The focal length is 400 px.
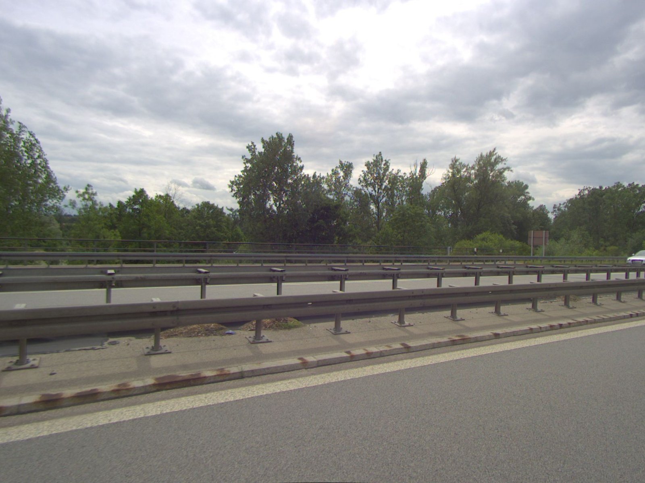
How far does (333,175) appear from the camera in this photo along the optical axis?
71733 millimetres

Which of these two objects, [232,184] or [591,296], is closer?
[591,296]

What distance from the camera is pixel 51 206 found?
151ft

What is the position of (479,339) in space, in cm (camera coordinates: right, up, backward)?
(262, -157, -657)

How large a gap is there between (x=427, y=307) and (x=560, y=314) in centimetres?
309

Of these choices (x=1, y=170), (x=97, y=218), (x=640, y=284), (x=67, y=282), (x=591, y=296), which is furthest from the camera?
(x=97, y=218)

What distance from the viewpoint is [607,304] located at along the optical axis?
10.1 m

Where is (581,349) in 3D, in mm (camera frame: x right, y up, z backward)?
(3992, -1605, -6066)

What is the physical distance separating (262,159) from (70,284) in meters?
47.1

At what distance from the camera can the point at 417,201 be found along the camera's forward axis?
7184 centimetres

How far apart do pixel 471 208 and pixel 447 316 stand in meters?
68.7

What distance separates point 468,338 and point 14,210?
154ft

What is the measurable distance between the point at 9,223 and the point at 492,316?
4642cm

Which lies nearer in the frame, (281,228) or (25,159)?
(25,159)

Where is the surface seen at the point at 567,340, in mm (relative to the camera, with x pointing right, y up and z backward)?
(4165, -1615, -6691)

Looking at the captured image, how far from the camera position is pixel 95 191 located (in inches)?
2024

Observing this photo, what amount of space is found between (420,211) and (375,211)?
1417cm

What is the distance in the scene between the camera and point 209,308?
4.93m

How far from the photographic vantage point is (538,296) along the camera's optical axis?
33.2 feet

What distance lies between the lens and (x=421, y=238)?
56359mm

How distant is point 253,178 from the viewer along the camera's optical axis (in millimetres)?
50621

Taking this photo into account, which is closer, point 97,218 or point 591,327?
point 591,327

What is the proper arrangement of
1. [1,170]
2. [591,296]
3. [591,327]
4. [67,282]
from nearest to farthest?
[67,282], [591,327], [591,296], [1,170]
